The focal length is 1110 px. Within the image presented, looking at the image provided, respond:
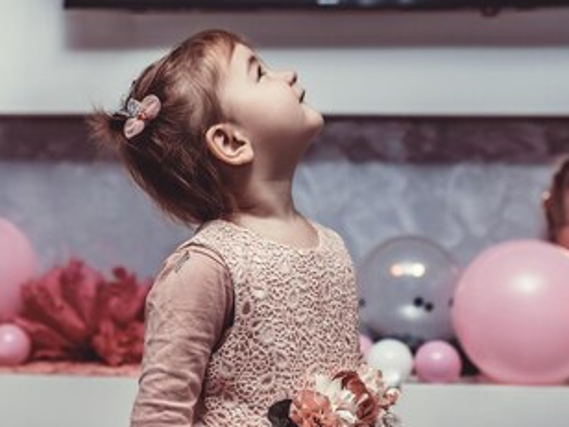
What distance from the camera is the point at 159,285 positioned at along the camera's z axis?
142cm

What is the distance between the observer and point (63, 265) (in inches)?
98.3

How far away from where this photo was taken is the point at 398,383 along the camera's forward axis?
2.05 m

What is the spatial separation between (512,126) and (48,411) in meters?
1.18

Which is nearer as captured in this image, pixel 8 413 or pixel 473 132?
pixel 8 413

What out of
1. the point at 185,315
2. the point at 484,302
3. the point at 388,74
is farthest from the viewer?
the point at 388,74

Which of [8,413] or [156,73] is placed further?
[8,413]

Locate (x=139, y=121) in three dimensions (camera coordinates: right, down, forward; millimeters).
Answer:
(-192, -122, 1457)

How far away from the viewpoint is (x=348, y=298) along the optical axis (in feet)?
5.01

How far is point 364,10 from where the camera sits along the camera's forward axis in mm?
2404

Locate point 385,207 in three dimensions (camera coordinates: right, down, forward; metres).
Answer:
(0.23, -0.01, 2.53)

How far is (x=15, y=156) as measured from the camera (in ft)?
8.53

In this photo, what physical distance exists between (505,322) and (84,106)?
3.44 ft

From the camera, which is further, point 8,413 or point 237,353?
point 8,413

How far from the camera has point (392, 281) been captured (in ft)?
7.21

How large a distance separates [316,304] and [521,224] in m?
1.16

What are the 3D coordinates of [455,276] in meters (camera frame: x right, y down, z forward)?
(0.34, 0.12, 2.21)

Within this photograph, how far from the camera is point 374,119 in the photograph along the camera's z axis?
8.30ft

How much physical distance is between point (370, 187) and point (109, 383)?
77 centimetres

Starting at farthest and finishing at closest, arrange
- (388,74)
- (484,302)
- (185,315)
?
(388,74), (484,302), (185,315)

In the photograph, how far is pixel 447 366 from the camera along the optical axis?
2.13 metres

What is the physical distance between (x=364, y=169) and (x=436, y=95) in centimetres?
24

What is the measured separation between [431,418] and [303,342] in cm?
72
